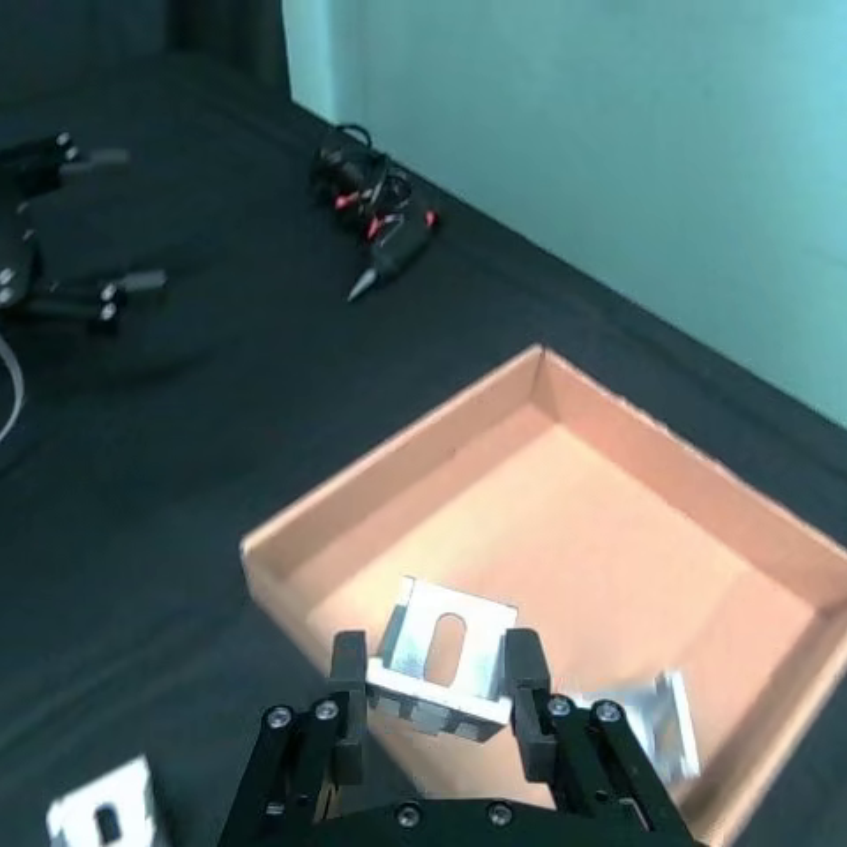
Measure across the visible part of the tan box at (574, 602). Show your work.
Actual span ≈ 20.5 cm
Edges: (359, 459), (793, 748)
Span in pixels = sqrt((793 - 359)^2 + (748 - 459)^2) = 521 px
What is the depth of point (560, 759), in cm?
13.4
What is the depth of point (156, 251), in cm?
49.8
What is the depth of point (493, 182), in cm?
91.6
